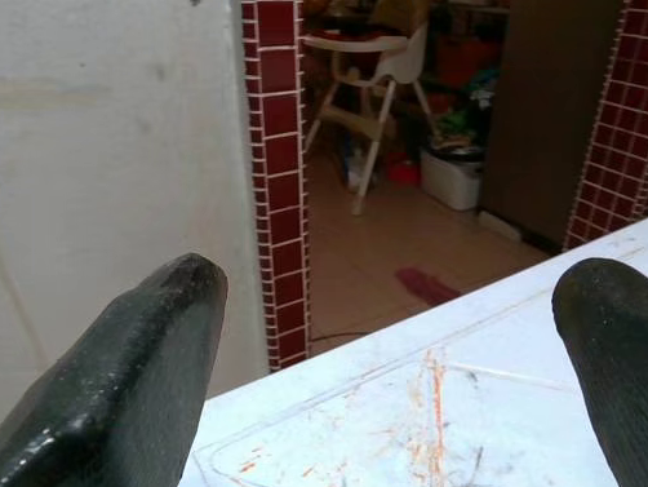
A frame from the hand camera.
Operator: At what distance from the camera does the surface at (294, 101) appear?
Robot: ~24.9 inches.
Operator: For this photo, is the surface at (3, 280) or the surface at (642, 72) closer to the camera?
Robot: The surface at (3, 280).
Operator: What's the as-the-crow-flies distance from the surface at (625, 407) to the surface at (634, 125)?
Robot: ~47.7 inches.
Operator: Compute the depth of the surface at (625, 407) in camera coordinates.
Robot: ~3.0 inches.
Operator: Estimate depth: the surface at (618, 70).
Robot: ~42.7 inches.
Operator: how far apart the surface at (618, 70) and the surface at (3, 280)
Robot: ~46.8 inches.
